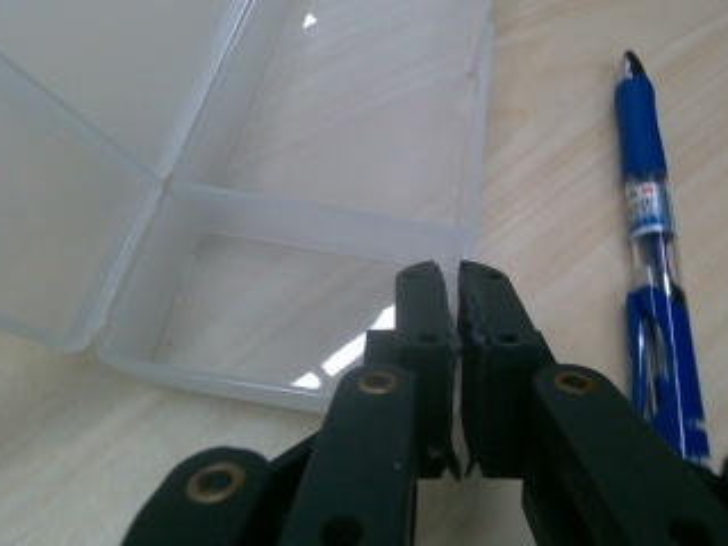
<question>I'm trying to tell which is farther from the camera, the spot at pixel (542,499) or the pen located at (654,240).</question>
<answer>That would be the pen located at (654,240).</answer>
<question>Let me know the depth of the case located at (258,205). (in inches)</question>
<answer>5.2 in from the camera.</answer>
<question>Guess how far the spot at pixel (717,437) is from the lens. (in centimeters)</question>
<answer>About 11.2 cm from the camera.</answer>
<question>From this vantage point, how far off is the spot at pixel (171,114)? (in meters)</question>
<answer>0.151 m, roughly.</answer>
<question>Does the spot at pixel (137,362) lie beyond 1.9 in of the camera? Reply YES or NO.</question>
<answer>YES</answer>
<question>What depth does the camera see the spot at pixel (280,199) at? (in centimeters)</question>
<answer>Roughly 13.5 cm.</answer>
